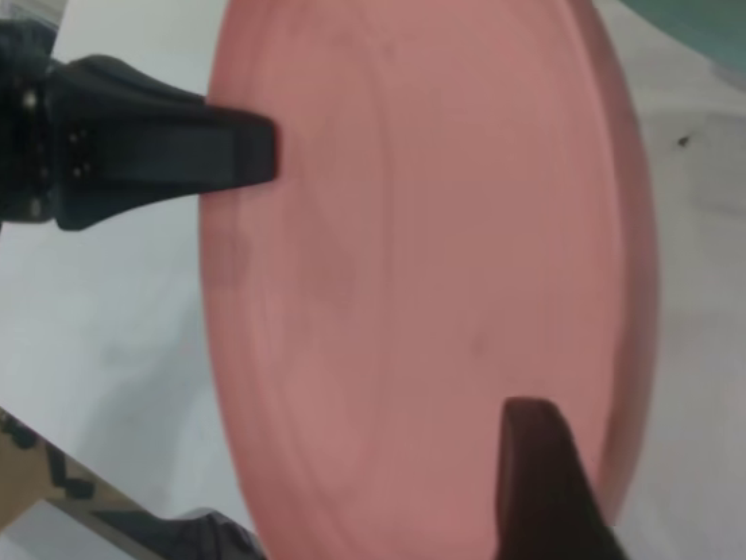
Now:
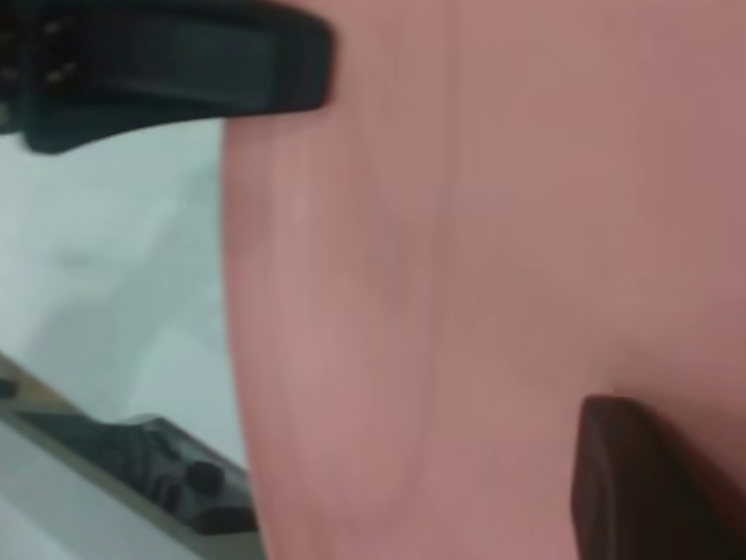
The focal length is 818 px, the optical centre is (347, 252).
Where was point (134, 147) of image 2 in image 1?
[177, 263]
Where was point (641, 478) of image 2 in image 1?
on the gripper
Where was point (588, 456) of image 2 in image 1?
on the gripper
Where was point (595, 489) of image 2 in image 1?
on the gripper
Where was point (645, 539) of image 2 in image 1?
on the gripper
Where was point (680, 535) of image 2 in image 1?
on the gripper
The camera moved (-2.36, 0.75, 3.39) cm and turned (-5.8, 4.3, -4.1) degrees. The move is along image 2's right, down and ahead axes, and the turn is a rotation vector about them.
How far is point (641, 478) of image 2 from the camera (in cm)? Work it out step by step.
Match in image 1: it moves with the camera, so can't triangulate
Depth ≈ 9.9 cm
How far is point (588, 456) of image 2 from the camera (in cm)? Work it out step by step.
Match in image 1: it moves with the camera, so can't triangulate
Depth ≈ 11.9 cm
